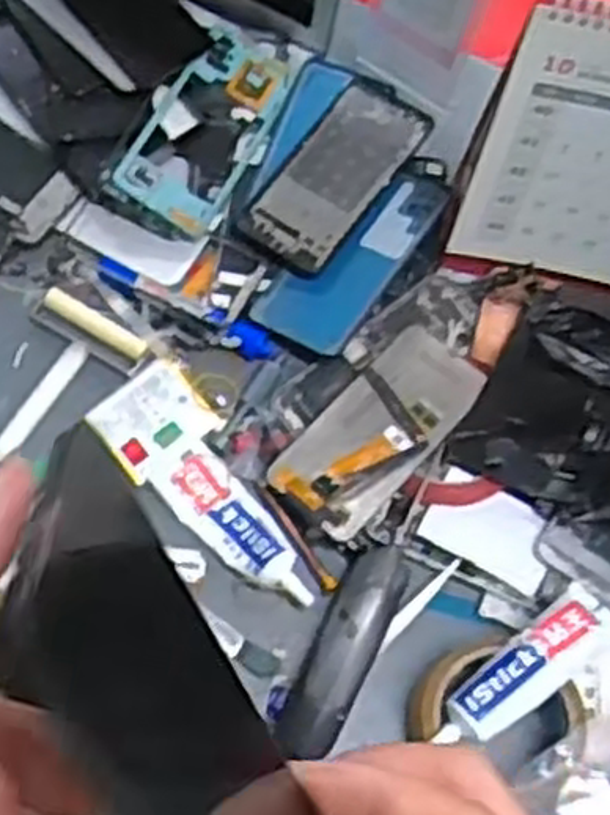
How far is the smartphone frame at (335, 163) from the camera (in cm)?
82.6
